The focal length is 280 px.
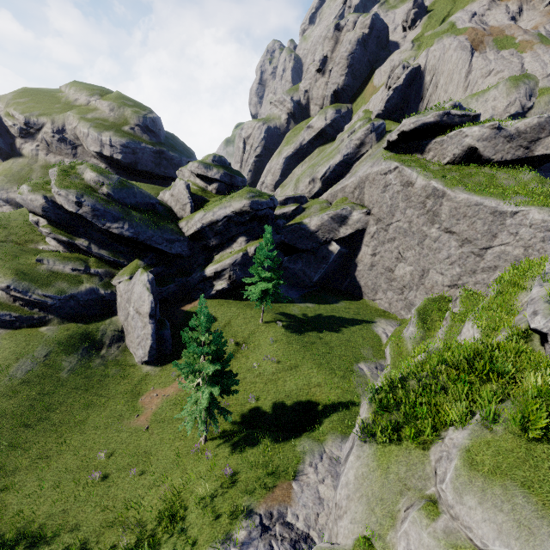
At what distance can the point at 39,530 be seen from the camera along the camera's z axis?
15352mm

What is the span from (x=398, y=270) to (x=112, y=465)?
32.9 m

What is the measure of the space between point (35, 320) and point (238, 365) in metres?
20.8

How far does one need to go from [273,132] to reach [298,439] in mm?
67210

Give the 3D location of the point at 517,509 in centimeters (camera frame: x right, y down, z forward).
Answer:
(600, 578, 679)

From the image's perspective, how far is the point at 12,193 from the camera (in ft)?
153

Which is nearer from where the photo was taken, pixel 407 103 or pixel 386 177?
pixel 386 177

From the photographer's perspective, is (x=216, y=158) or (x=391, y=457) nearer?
(x=391, y=457)

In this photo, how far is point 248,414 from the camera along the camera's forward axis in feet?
69.9

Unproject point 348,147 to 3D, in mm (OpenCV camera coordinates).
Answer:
(12199, -21187, 45656)

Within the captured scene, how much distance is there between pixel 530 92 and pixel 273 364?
50069 millimetres

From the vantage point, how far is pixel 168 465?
18203 millimetres

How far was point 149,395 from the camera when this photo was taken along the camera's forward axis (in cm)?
2442

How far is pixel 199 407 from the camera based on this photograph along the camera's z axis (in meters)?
16.0

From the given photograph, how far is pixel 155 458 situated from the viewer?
18.9 meters

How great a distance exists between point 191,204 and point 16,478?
28785 mm

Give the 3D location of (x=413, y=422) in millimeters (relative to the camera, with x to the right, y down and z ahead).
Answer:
(5228, 5552, 10359)

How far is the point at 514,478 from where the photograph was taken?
721cm

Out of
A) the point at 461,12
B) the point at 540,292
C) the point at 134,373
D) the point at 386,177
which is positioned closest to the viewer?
the point at 540,292

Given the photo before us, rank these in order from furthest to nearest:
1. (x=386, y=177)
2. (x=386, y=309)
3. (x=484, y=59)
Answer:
(x=484, y=59)
(x=386, y=309)
(x=386, y=177)

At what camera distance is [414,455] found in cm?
945

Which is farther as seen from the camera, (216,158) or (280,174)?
(280,174)

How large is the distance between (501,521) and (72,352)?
31.7 m
